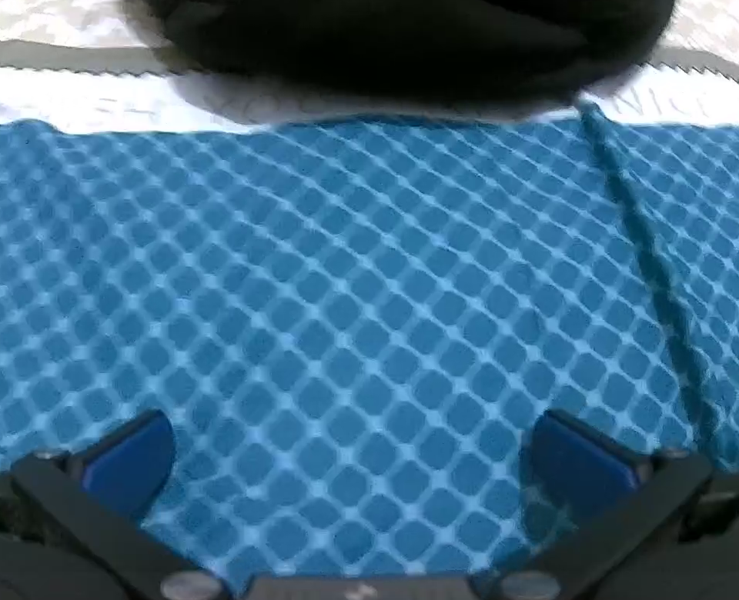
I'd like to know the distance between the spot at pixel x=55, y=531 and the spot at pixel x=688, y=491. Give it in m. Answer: 0.098 metres
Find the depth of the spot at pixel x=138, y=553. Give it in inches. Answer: 2.6 inches
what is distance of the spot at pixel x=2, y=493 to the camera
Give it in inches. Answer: 3.1 inches
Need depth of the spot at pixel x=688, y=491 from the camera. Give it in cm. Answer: 7.8 centimetres
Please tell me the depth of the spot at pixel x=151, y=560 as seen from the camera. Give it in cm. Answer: 6.4 centimetres
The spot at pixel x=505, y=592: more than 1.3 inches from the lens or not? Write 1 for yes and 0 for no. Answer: 1
